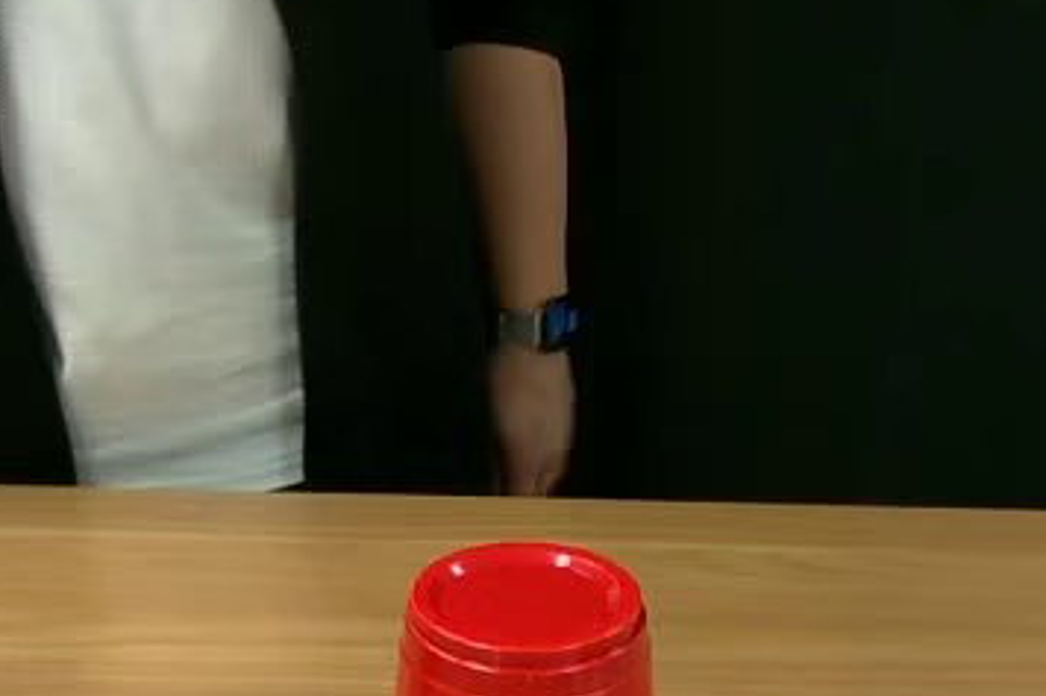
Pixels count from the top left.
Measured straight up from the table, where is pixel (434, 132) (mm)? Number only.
192

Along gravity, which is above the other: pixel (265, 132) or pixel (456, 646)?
pixel (265, 132)

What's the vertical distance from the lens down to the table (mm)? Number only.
259

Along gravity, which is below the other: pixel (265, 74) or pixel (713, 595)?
pixel (713, 595)

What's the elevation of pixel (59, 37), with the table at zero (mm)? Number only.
248

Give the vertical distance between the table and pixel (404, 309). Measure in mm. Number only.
94

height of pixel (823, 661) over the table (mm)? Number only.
0

